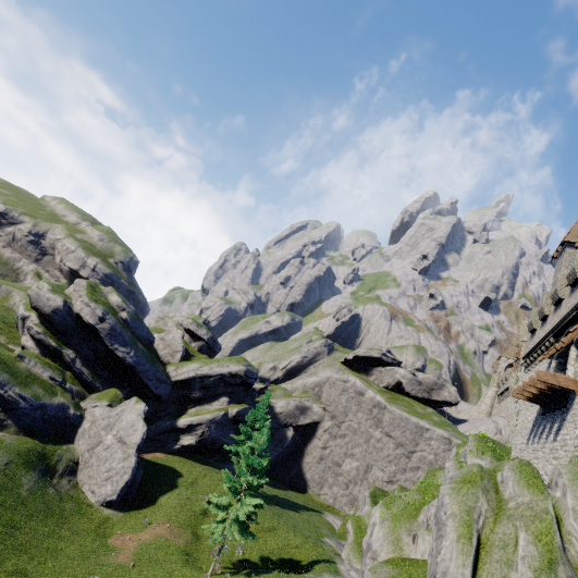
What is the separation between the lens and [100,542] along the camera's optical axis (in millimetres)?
26050

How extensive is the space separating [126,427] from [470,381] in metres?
72.0

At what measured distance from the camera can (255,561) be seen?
91.7 feet

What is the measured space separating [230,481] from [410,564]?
510 inches

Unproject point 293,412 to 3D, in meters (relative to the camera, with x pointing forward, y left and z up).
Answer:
(51.99, -0.70, -18.56)

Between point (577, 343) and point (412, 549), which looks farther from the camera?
point (412, 549)

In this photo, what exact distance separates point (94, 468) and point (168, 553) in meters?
10.9

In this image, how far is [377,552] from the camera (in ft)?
68.3

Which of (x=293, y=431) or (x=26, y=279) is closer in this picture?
(x=293, y=431)

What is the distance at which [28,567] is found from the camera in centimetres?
2145

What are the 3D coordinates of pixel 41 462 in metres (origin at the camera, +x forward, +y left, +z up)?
(30.01, 21.05, -14.82)

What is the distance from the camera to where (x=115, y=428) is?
111 ft

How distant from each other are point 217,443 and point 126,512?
14.1 m

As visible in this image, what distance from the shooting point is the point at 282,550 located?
99.1 feet

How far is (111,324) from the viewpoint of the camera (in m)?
38.7

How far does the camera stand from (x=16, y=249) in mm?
58716

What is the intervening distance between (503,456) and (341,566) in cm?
1772

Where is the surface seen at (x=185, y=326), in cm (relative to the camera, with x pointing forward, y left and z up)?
(5309, 1562, -571)

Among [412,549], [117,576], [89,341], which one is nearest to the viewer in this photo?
[412,549]

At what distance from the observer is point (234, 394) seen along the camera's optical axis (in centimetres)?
4538

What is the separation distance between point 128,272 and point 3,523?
49695 mm

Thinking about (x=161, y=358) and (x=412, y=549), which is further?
(x=161, y=358)

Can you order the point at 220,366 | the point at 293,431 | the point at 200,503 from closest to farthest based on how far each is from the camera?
the point at 200,503 → the point at 220,366 → the point at 293,431
